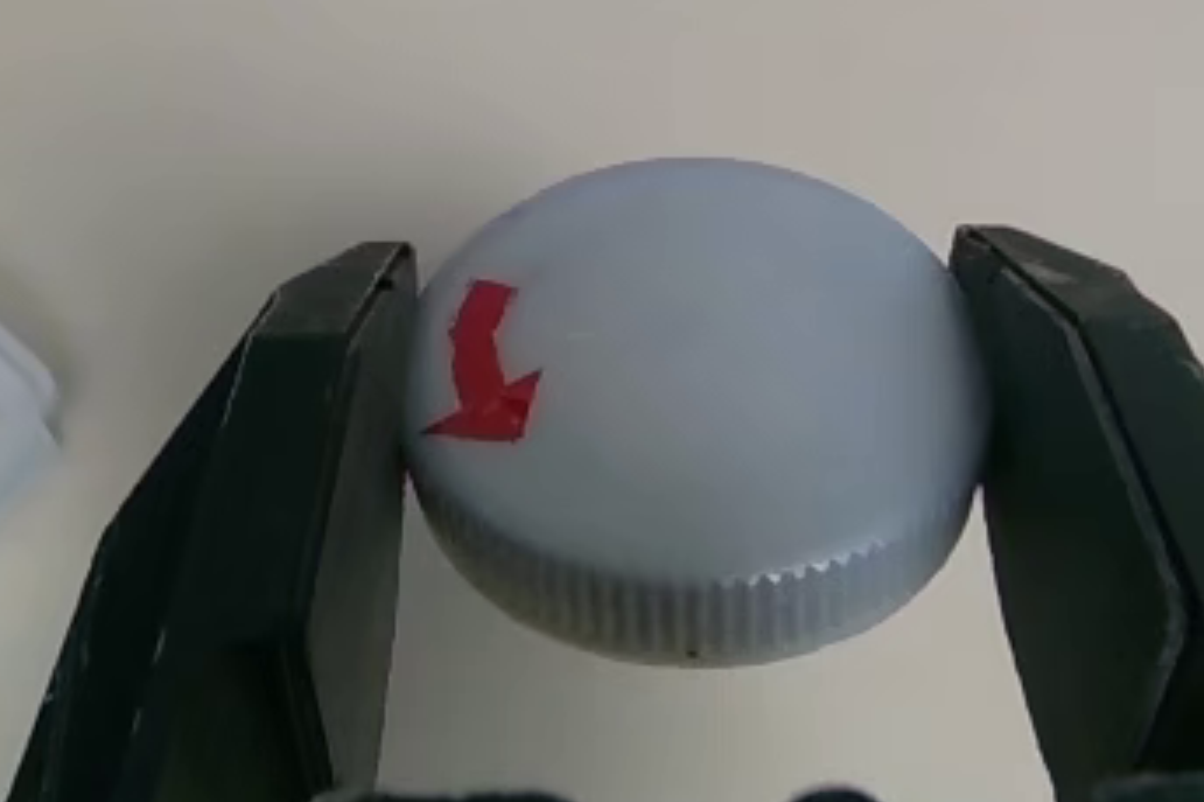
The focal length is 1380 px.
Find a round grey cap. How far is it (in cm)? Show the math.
Location: (698, 376)
Edge pixels: (407, 413), (985, 413)
Apparent size = 985 - 407 = 578 px
Actual size ≈ 4.7 cm
Depth = focal length * actual size / apparent size = 1380 * 4.7 / 578 = 11.2 cm
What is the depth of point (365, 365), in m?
0.101
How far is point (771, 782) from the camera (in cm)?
22.0
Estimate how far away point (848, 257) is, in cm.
12.1
